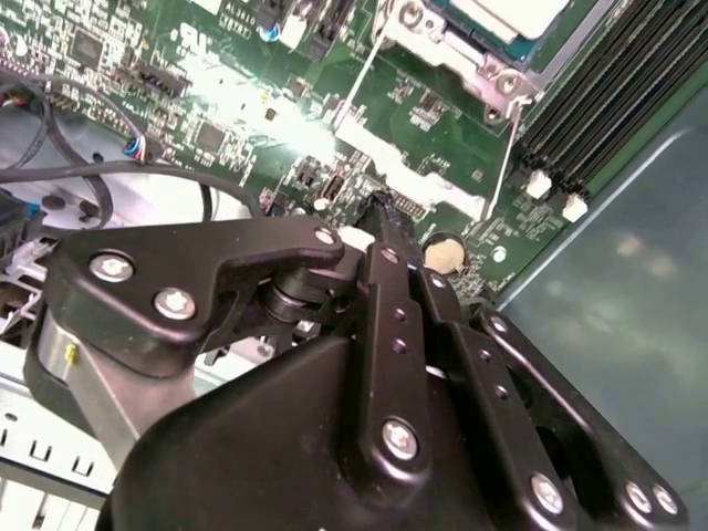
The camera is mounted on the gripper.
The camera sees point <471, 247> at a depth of 22.0 centimeters.
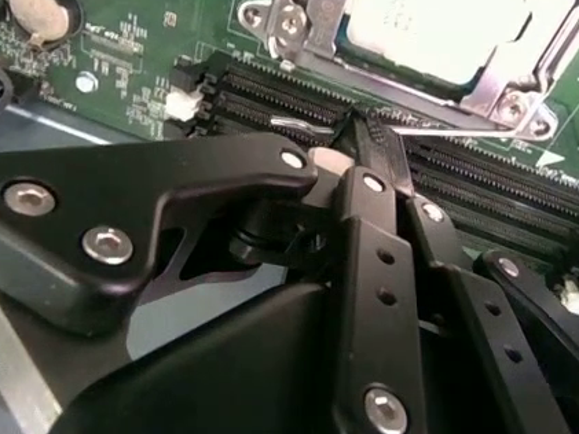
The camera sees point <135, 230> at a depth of 8.0 centimeters.
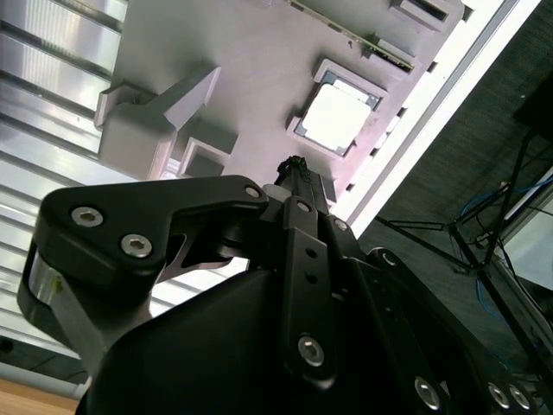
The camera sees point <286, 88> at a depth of 27.1 centimeters.
